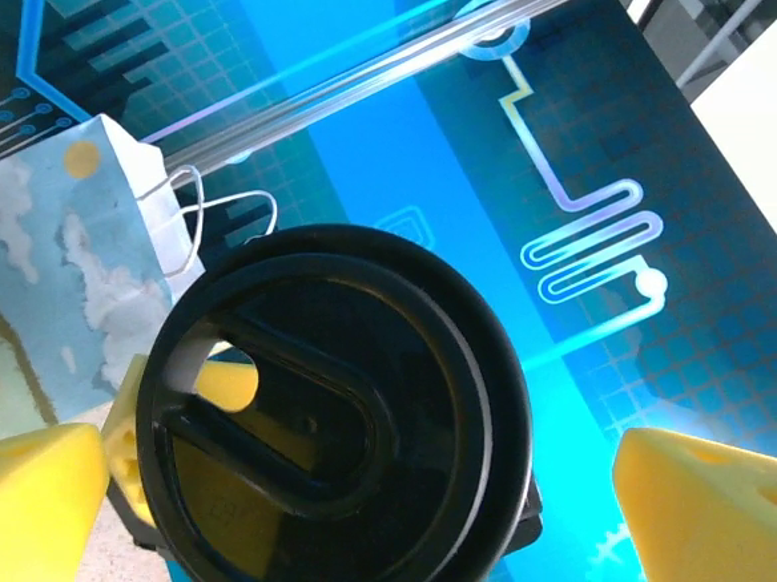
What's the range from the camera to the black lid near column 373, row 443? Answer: 9.9 cm, roughly.
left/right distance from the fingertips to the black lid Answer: That's 0.3 cm right.
